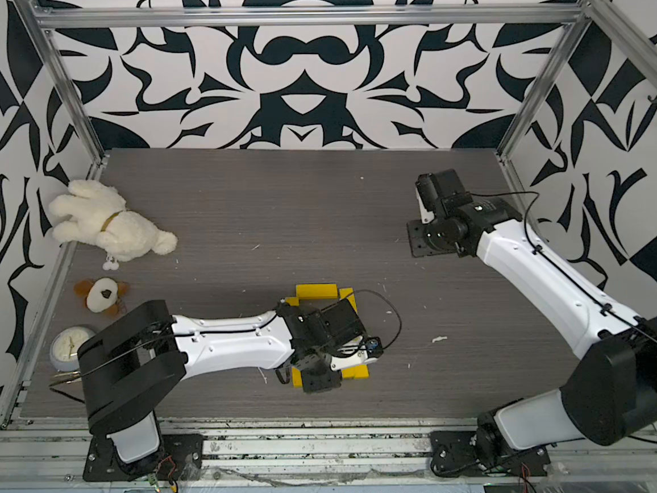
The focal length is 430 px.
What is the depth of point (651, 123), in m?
0.791
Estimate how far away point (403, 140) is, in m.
1.253
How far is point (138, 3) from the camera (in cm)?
94.0
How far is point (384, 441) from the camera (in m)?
0.782
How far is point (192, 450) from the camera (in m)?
0.756
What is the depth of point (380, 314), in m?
0.932
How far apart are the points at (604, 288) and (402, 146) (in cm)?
59.5
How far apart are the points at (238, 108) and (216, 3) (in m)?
0.292
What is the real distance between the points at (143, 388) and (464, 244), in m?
0.450
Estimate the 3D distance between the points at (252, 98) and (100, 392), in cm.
83.2
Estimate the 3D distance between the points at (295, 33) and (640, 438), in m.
0.909
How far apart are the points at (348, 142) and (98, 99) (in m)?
0.692
